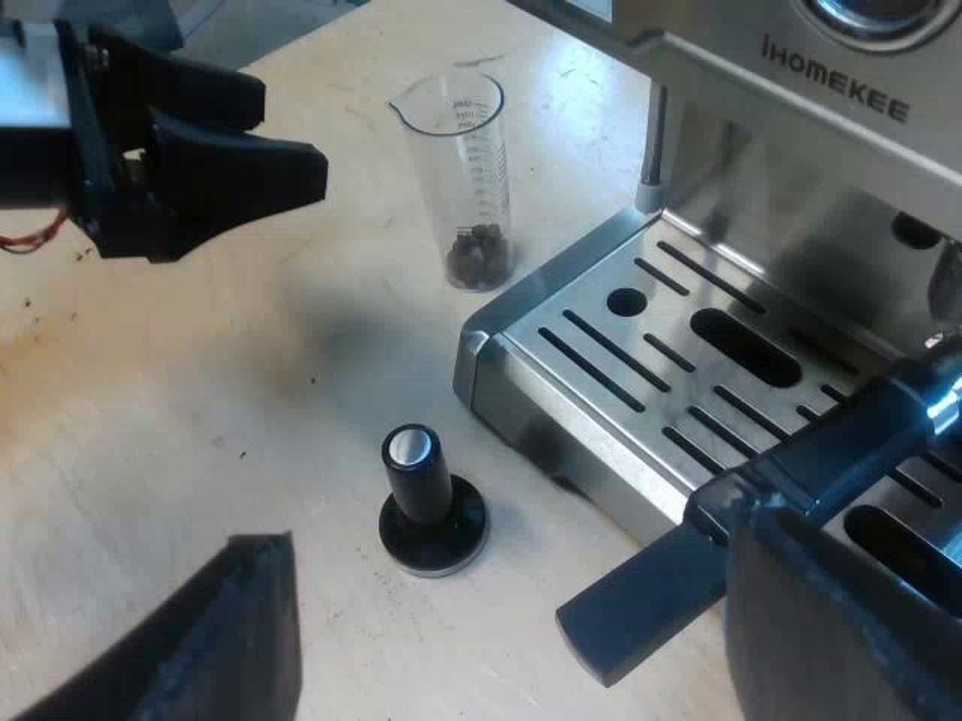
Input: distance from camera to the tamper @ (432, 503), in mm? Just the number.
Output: 399
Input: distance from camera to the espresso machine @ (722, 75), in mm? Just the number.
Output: 232
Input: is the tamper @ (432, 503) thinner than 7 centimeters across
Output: yes
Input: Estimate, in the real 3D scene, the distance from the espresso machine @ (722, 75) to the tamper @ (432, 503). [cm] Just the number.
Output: 22.8
